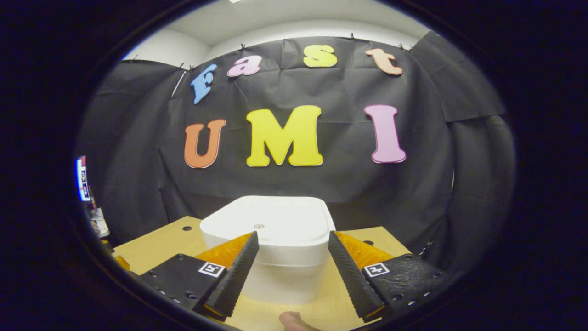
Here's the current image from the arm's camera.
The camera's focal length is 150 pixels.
**Question:** Which is closest to the camera between the spot at (357, 217) and the spot at (201, 203)?
A. the spot at (201, 203) B. the spot at (357, 217)
**Answer:** B

**Question:** Which is closest to the camera between the spot at (305, 264) and the spot at (259, 182)?
A. the spot at (259, 182) B. the spot at (305, 264)
**Answer:** B

**Question:** Estimate how far the spot at (305, 264) lies from the spot at (249, 100) in the physical scene.
A. 0.117 m B. 0.420 m C. 0.794 m D. 0.222 m
**Answer:** C

**Question:** Depth reading at the spot at (249, 100)?
A. 0.664 m B. 0.438 m
**Answer:** A

**Question:** How far does the camera sit from the spot at (201, 191)?
A. 0.169 m B. 1.417 m C. 0.698 m D. 0.344 m
**Answer:** C

